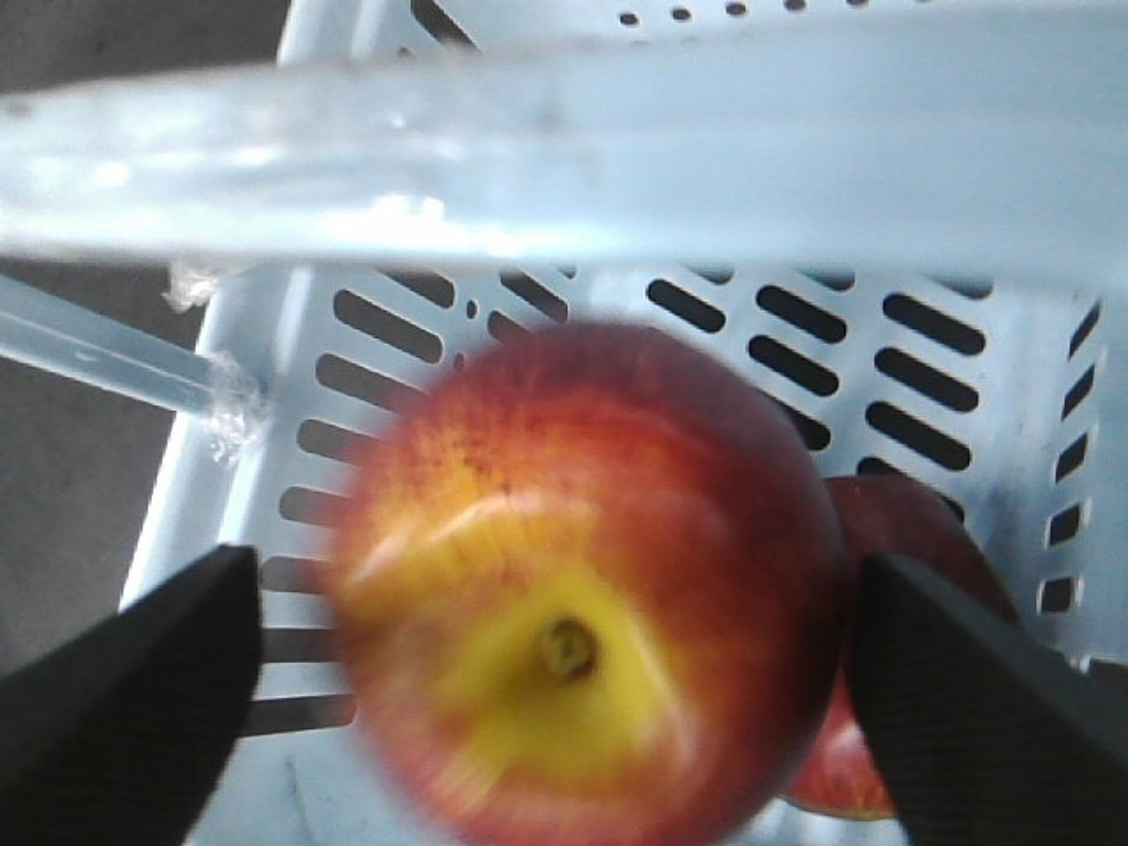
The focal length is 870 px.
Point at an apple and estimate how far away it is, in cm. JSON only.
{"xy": [589, 580], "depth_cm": 9.6}
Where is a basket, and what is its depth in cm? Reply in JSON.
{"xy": [970, 383], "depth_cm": 27.0}
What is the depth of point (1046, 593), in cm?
23.1
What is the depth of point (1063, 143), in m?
0.073
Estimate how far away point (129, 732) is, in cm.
8.5
